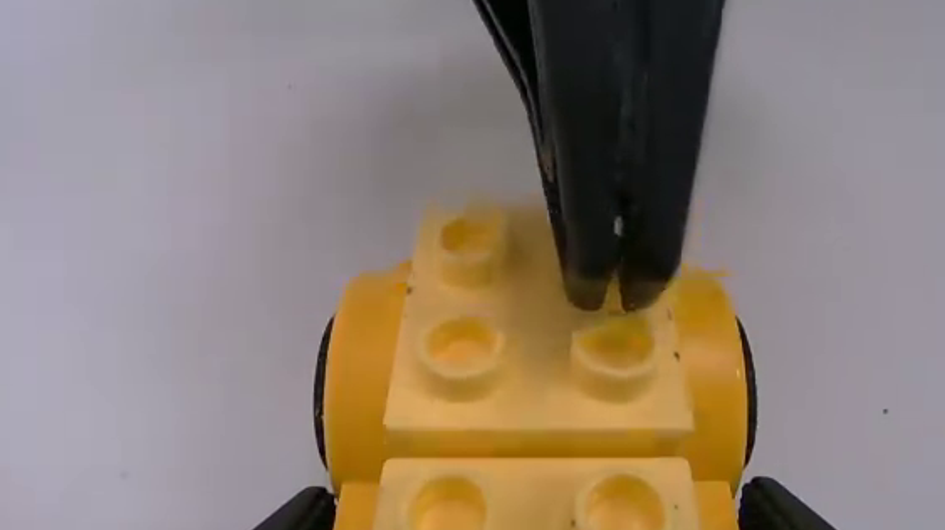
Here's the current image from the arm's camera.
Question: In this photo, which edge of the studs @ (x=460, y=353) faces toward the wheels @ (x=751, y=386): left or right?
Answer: Right

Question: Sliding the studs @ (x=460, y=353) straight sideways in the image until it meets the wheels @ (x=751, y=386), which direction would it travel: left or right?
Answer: Right

